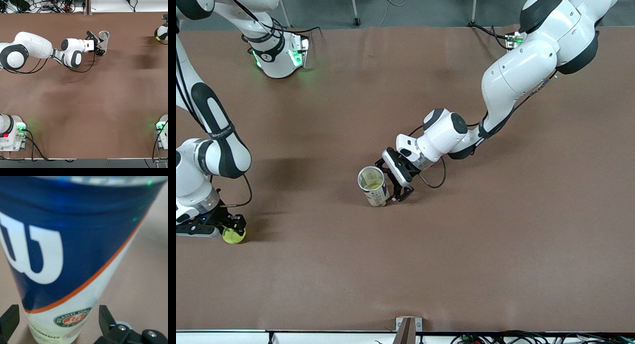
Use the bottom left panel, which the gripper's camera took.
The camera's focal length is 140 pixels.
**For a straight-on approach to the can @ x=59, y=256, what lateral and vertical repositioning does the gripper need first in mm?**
6mm right and 72mm up to line up with the can @ x=59, y=256.

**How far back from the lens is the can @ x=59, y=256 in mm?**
It's about 80mm away.

